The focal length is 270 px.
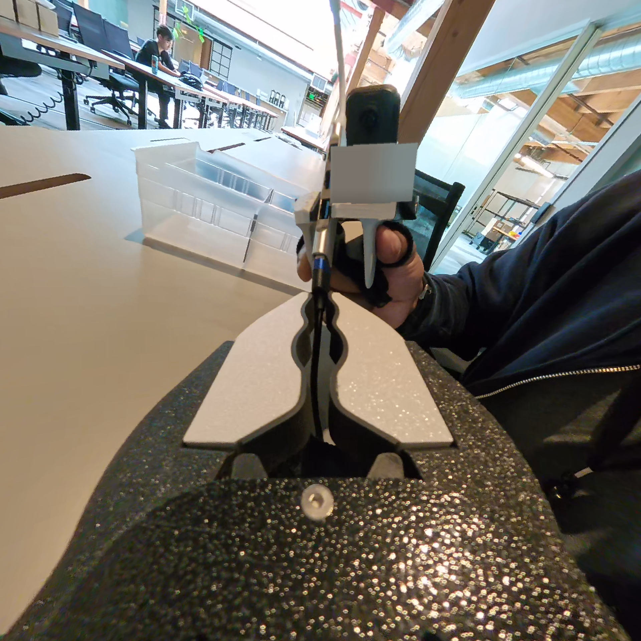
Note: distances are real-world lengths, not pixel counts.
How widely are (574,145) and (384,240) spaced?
5.879 meters

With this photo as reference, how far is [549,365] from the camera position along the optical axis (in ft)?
0.924

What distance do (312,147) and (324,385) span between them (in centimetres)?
508.2

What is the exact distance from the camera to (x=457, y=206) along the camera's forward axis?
305.5 centimetres

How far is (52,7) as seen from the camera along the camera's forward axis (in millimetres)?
1795

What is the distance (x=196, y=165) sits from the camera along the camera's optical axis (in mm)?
477

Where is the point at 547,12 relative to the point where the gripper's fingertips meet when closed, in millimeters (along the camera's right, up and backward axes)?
(2131, 2873, -2379)

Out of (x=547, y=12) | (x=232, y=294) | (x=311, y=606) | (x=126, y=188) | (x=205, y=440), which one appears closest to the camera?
(x=311, y=606)

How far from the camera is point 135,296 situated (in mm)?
268

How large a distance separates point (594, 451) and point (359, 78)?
21.051 ft

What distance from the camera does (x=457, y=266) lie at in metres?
4.028

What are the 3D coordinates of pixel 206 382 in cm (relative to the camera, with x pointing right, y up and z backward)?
(-3.3, -1.8, -7.8)

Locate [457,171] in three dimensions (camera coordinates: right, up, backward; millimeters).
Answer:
(1642, 1785, -3213)

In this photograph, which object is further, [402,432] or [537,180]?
[537,180]

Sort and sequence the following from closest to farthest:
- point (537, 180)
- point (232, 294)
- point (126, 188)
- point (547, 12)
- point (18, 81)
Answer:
point (232, 294), point (126, 188), point (547, 12), point (18, 81), point (537, 180)

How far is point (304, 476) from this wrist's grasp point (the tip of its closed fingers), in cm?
13.8

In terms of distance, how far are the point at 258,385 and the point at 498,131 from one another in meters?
3.805

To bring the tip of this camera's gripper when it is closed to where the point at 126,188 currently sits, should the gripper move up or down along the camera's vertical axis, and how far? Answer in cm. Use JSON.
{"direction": "up", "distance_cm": 21.0}

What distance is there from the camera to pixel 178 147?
39.8 centimetres

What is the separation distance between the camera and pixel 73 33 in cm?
371.9

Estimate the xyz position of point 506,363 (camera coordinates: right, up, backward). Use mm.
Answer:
(234, -54, -337)

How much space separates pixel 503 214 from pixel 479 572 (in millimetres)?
6069

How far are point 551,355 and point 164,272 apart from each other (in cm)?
44.4

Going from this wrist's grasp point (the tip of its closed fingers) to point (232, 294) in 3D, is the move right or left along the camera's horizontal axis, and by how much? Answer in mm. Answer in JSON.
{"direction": "left", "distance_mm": 109}

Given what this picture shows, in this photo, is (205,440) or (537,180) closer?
(205,440)

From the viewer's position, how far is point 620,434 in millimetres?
227

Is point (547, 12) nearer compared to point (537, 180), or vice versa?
point (547, 12)
